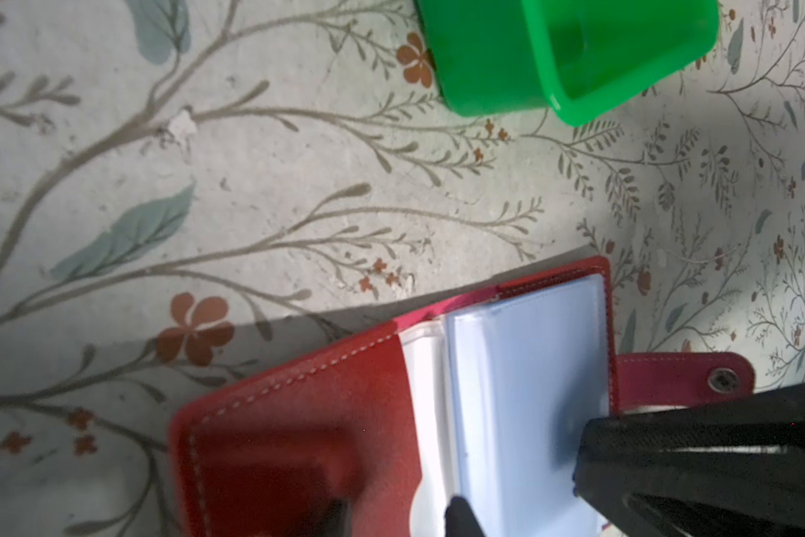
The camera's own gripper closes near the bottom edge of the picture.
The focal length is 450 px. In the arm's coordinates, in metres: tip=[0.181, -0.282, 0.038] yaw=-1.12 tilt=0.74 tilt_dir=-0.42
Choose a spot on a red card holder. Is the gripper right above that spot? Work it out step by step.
Red card holder: at (305, 436)
Where the gripper would land: (349, 492)
Offset right in the picture ≈ -0.011 m
Offset up in the picture ≈ 0.016 m
Picture right, in the arm's axes = (cos(yaw), sin(yaw)) = (cos(-1.12), sin(-1.12)) = (0.436, -0.900)
Picture up, in the arm's axes = (-sin(yaw), cos(yaw)) = (0.900, 0.436)
Move = offset right × picture right + offset up × picture up = -0.011 × (0.436, -0.900) + 0.016 × (0.900, 0.436) = (0.010, 0.017) m
New position = tip + move = (0.181, -0.282) + (0.010, 0.017) = (0.191, -0.265) m
Length of the move = √(0.010² + 0.017²) = 0.01972 m
Lined up (within 0.02 m)? 0.01972 < 0.02, so yes
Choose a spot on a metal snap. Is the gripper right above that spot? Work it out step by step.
Metal snap: at (723, 381)
Where the gripper would land: (349, 492)
Offset right in the picture ≈ 0.153 m
Offset up in the picture ≈ 0.008 m
Picture right, in the arm's axes = (cos(yaw), sin(yaw)) = (cos(-1.12), sin(-1.12)) = (0.436, -0.900)
Picture up, in the arm's axes = (-sin(yaw), cos(yaw)) = (0.900, 0.436)
Move = offset right × picture right + offset up × picture up = 0.153 × (0.436, -0.900) + 0.008 × (0.900, 0.436) = (0.074, -0.134) m
New position = tip + move = (0.181, -0.282) + (0.074, -0.134) = (0.255, -0.416) m
Length of the move = √(0.074² + (-0.134)²) = 0.153 m
Lined up (within 0.02 m)? 0.153 ≥ 0.02, so no
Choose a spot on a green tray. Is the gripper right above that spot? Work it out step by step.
Green tray: at (508, 67)
Where the gripper would land: (349, 492)
Offset right in the picture ≈ 0.027 m
Offset up in the picture ≈ 0.094 m
Picture right, in the arm's axes = (cos(yaw), sin(yaw)) = (cos(-1.12), sin(-1.12)) = (0.436, -0.900)
Picture up, in the arm's axes = (-sin(yaw), cos(yaw)) = (0.900, 0.436)
Move = offset right × picture right + offset up × picture up = 0.027 × (0.436, -0.900) + 0.094 × (0.900, 0.436) = (0.096, 0.017) m
New position = tip + move = (0.181, -0.282) + (0.096, 0.017) = (0.277, -0.265) m
Length of the move = √(0.096² + 0.017²) = 0.097 m
Lined up (within 0.02 m)? 0.097 ≥ 0.02, so no
